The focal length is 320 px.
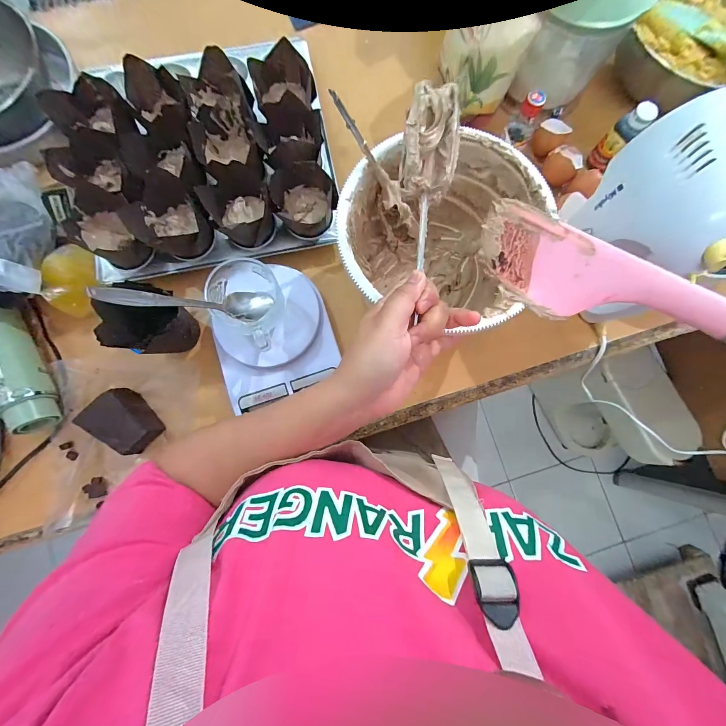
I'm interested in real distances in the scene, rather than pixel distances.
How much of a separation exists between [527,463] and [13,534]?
1213 mm

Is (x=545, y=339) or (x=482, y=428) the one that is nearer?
(x=545, y=339)

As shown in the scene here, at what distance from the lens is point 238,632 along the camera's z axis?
15.4 centimetres

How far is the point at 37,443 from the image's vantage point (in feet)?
1.264

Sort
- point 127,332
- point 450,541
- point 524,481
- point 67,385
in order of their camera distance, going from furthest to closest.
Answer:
point 524,481
point 67,385
point 127,332
point 450,541

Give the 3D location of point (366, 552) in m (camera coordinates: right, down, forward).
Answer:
(0.002, 0.118, 0.201)

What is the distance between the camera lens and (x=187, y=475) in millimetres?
271

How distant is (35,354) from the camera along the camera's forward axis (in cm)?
39.6

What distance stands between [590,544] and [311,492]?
4.142ft

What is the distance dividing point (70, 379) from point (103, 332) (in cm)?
10.9

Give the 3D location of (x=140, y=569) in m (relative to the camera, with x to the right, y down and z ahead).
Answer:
(-0.133, 0.124, 0.194)

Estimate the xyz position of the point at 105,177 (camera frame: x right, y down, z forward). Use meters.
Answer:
(-0.315, -0.227, 0.395)

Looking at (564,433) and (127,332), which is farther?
(564,433)

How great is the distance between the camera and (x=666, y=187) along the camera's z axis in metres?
0.268

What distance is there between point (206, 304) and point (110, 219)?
208 mm

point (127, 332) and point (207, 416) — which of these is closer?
point (127, 332)

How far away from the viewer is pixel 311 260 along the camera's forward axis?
1.440 feet

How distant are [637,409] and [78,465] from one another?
1.095 metres

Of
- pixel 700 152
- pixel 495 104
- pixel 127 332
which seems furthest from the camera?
pixel 495 104

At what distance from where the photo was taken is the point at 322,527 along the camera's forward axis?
21.3cm

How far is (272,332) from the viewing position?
376 mm

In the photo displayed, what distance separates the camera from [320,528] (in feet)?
0.696

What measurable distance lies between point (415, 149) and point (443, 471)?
264 mm
